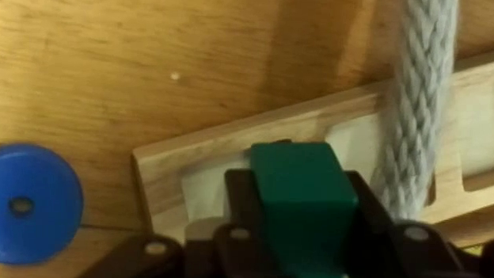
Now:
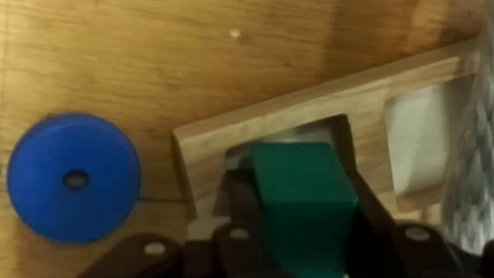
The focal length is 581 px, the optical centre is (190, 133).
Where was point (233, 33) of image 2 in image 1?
[174, 76]
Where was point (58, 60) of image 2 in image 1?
[9, 94]
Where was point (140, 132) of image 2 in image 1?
[84, 163]
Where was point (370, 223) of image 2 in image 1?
on the gripper
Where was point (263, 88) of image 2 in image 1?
[199, 126]
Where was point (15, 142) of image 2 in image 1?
out of view
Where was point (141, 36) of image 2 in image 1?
[87, 75]
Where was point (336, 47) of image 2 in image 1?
[266, 91]
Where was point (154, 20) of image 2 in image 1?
[100, 61]
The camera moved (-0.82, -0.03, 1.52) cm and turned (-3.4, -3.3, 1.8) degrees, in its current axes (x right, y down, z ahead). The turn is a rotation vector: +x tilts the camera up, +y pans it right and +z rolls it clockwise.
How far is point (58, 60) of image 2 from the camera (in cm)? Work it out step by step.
Same point in image 1: (9, 94)
Lens distortion: small
Corrected for the turn = (9, 94) rotated by (3.4, 3.3, -1.8) degrees = (43, 65)
Disparity in x = 43 - 58 = -15 px
Pixels from centre = 43 - 190 = -147 px
Depth = (focal length * move right - pixels from centre * move ahead) / disparity = (581 * (-0.82) - (-147) * 1.52) / (-15) = (-476.42 - (-223.44)) / (-15) = -252.98 / (-15) = 16.9 cm
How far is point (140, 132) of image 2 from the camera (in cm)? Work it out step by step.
Same point in image 1: (84, 163)
Lens distortion: small
Corrected for the turn = (84, 163) rotated by (3.4, 3.3, -1.8) degrees = (119, 131)
Disparity in x = 119 - 140 = -21 px
Pixels from centre = 119 - 190 = -71 px
Depth = (focal length * move right - pixels from centre * move ahead) / disparity = (581 * (-0.82) - (-71) * 1.52) / (-21) = (-476.42 - (-107.92)) / (-21) = -368.5 / (-21) = 17.5 cm
